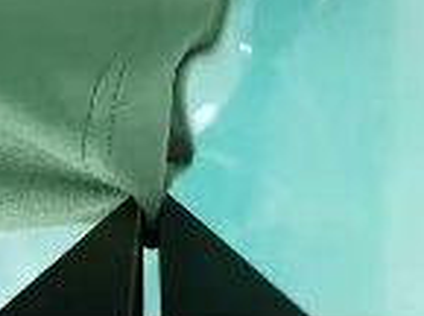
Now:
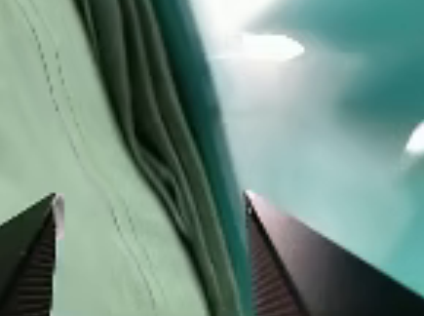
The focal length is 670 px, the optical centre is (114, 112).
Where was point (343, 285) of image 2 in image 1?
on the gripper
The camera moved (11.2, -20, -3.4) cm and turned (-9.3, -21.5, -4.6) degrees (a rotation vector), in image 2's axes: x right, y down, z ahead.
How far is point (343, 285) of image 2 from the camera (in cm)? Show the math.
In image 1: it moves with the camera, so can't triangulate
Depth by eye ≈ 11.9 cm
